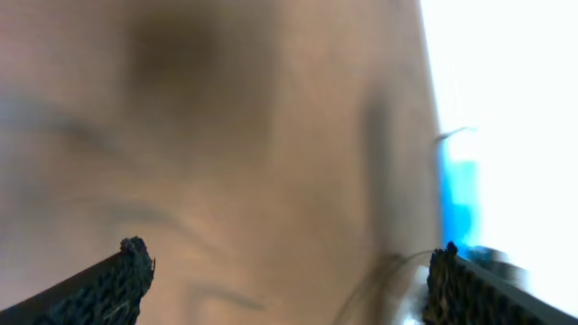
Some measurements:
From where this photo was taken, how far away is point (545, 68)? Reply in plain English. The depth is 0.469 m.
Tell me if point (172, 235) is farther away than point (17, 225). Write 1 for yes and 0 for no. 1
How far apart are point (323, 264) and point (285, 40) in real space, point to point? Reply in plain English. Estimated: 0.295 m.
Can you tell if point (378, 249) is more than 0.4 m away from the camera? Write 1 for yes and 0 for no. 1
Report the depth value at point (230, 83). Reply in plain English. Roughly 0.268 m from the viewpoint.
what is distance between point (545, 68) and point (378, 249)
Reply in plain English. About 0.403 m.
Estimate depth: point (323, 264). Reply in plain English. 0.410 m or so.
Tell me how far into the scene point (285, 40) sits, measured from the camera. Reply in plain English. I'd estimate 0.306 m.
